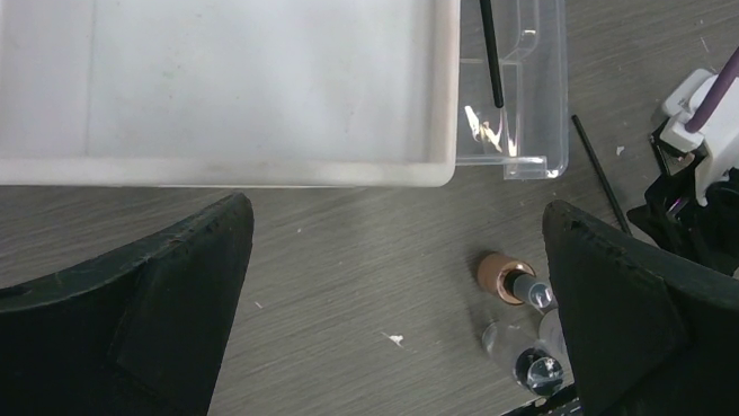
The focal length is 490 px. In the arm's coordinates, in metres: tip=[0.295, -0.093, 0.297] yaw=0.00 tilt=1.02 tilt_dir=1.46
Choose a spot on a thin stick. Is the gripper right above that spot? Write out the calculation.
Thin stick: at (580, 131)
Spot straight below the gripper: (342, 212)
Error right in the image ≈ 0.228 m
Error up in the image ≈ 0.078 m
Image right, in the arm's axes = (cos(yaw), sin(yaw)) = (cos(0.00), sin(0.00)) = (1.000, 0.000)
Image up, in the arm's axes = (-sin(yaw), cos(yaw)) = (0.000, 1.000)
Move = error right × image right + error up × image up = 0.228 × (1.000, 0.000) + 0.078 × (0.000, 1.000) = (0.228, 0.078) m
Target = tip + move = (0.295, -0.093) + (0.228, 0.078) = (0.523, -0.015) m
Distance to move = √(0.228² + 0.078²) = 0.241 m
Lined up (within 0.02 m)? 0.241 ≥ 0.02, so no
